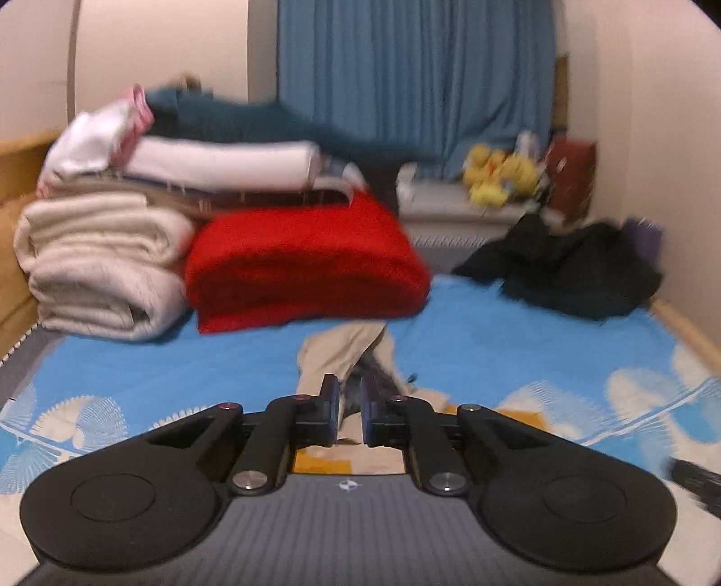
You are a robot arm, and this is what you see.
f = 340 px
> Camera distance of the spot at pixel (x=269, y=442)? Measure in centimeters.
7.5 centimeters
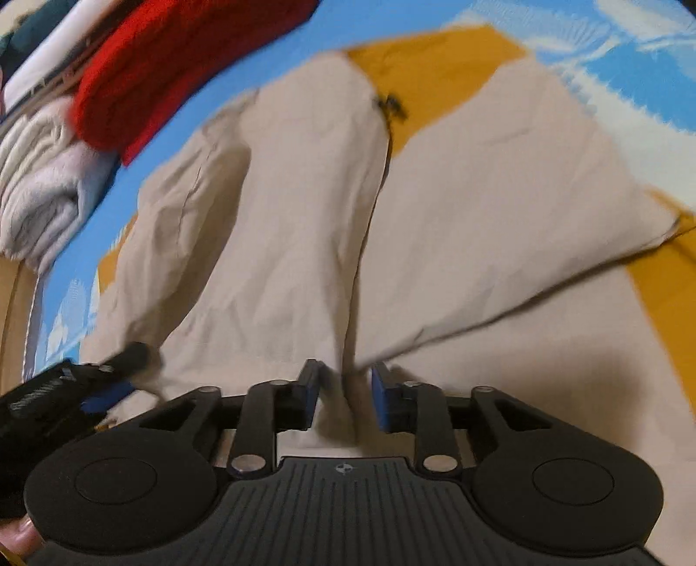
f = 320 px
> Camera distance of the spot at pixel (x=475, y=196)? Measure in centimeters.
17.3 centimeters
